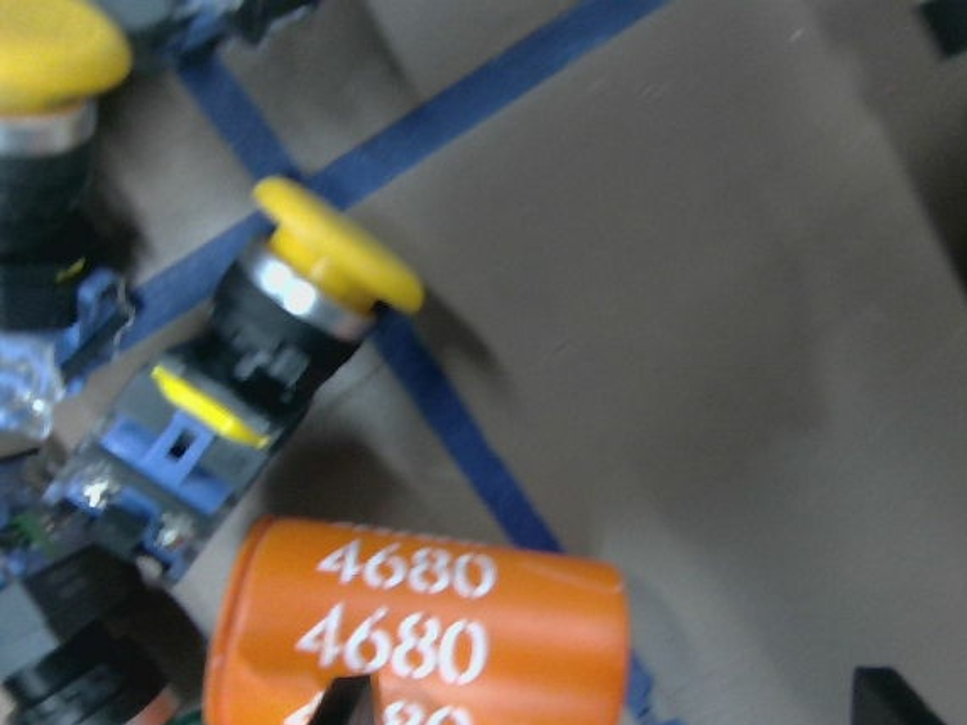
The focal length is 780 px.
Relative to the orange cylinder, tell me if the yellow button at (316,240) is right or left in the image. -> left
quick one: in the image, would the orange cylinder go down or up to get to the yellow button? -> up
